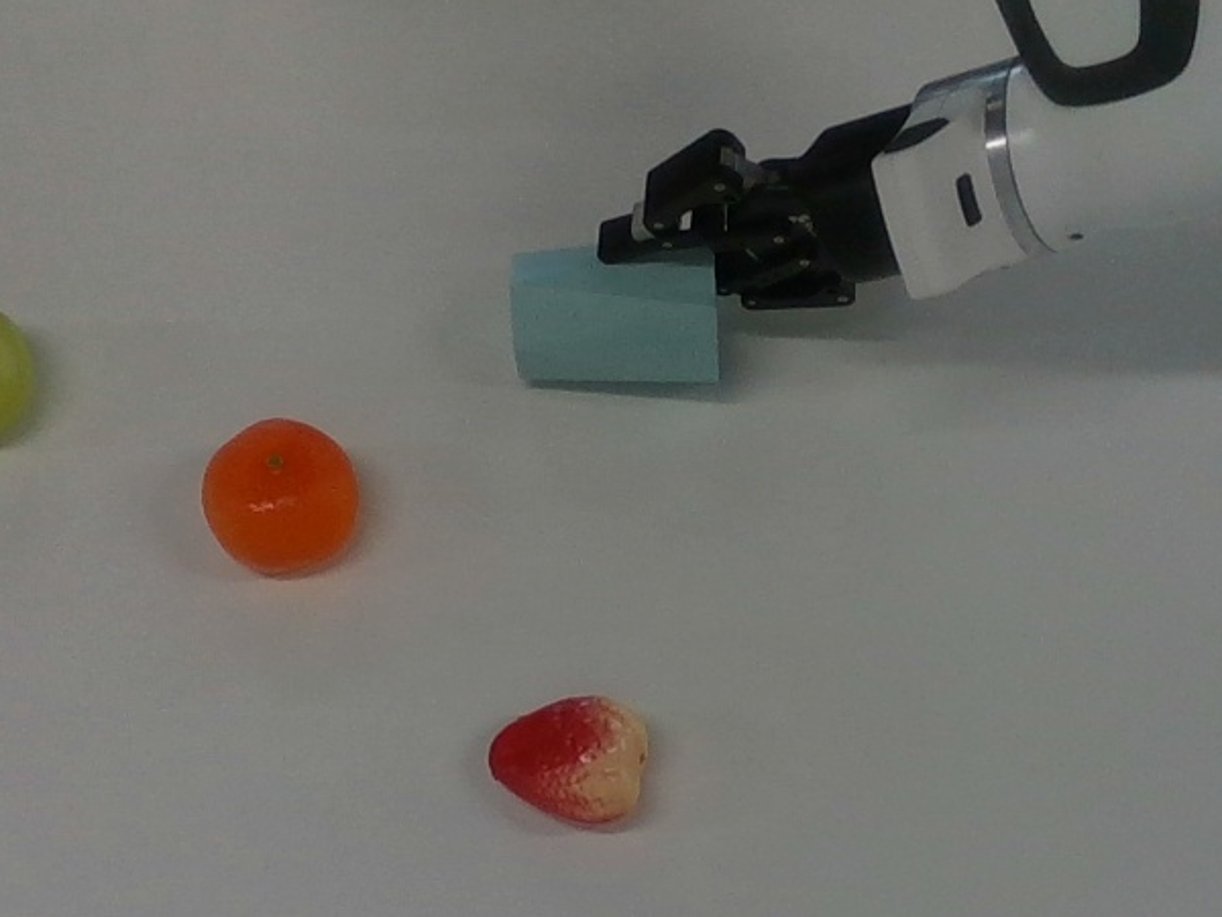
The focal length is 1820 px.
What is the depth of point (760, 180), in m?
0.851
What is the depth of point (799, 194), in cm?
84.9
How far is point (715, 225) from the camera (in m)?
0.888
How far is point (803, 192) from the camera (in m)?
0.842
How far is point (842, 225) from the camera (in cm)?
83.8
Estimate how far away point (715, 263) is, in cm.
93.9
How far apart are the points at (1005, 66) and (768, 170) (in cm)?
12.0
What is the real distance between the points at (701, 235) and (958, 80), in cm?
14.3
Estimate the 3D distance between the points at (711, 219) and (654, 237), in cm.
3.3
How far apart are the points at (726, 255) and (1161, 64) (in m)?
0.267
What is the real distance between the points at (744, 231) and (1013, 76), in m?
0.148
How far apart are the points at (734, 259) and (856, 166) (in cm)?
12.1
